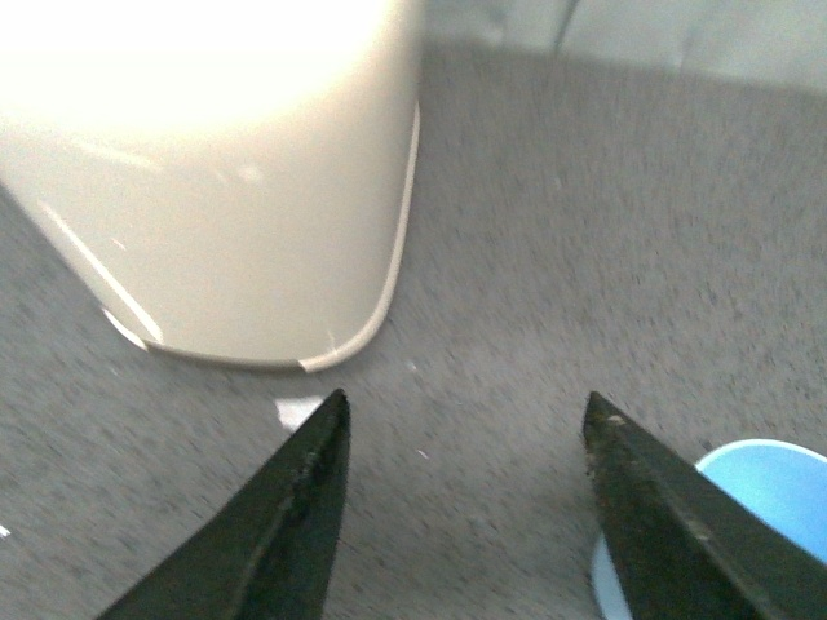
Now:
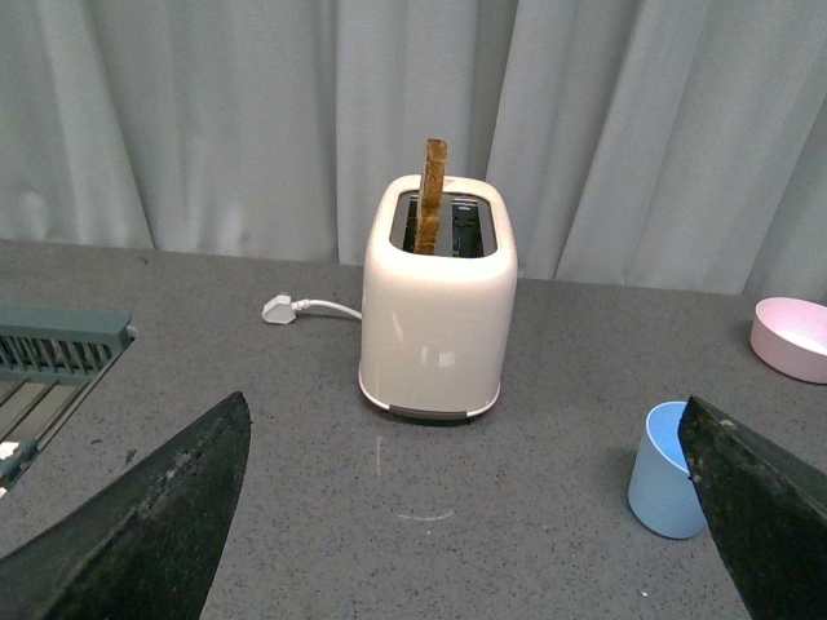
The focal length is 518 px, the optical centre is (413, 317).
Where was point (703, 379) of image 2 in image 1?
[785, 278]
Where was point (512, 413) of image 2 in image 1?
[410, 346]
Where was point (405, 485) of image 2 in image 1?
[151, 515]
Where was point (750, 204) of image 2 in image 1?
out of view
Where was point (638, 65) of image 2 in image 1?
out of view
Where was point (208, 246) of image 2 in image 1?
out of view
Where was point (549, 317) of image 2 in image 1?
[531, 130]
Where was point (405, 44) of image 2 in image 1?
out of view
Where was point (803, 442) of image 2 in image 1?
out of view
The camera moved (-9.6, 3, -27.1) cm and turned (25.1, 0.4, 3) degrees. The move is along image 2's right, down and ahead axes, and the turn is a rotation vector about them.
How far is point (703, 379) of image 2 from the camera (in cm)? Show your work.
In image 1: (785, 278)
Lens distortion: small
Corrected for the turn = (785, 278) rotated by (-25.1, -0.4, -3) degrees = (804, 492)
Parallax in y = 492 - 379 = 113 px
Pixels from centre = 492 - 317 = 175 px
Depth = (focal length * move down - pixels from centre * move ahead) / parallax = (518 * 3 - 175 * (-27.1)) / 113 = (1554 - (-4742.5)) / 113 = 6296.5 / 113 = 55.7 cm
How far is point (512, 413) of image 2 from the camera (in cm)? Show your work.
In image 1: (410, 346)
Lens distortion: small
Corrected for the turn = (410, 346) rotated by (-25.1, -0.4, -3) degrees = (414, 596)
Parallax in y = 596 - 413 = 183 px
Pixels from centre = 596 - 317 = 279 px
Depth = (focal length * move down - pixels from centre * move ahead) / parallax = (518 * 3 - 279 * (-27.1)) / 183 = (1554 - (-7560.9)) / 183 = 9114.9 / 183 = 49.8 cm
